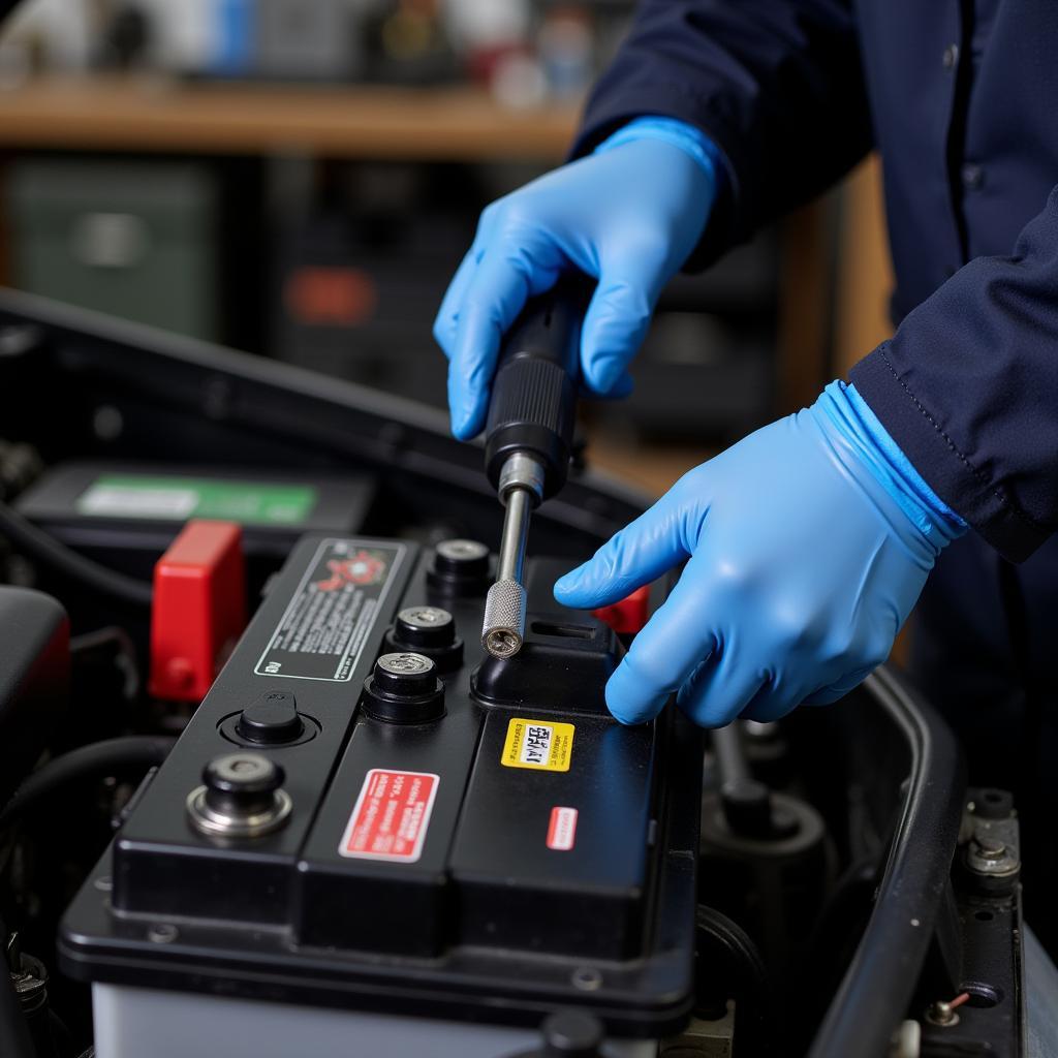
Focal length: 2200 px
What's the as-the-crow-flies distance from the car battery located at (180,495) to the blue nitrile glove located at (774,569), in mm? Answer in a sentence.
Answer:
The car battery located at (180,495) and the blue nitrile glove located at (774,569) sit about 367 millimeters from each other.
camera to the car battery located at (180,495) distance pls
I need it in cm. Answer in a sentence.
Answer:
Measured from the camera, the car battery located at (180,495) is 110.9 centimeters away.
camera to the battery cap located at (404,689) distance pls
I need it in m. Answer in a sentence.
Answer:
The depth of the battery cap located at (404,689) is 0.811 meters.
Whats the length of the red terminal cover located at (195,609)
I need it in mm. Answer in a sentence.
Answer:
A ruler laid along the red terminal cover located at (195,609) would read about 79 millimeters.
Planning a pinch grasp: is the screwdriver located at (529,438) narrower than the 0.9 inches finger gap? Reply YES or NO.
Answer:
NO.
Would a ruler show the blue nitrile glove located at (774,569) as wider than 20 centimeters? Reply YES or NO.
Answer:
NO.
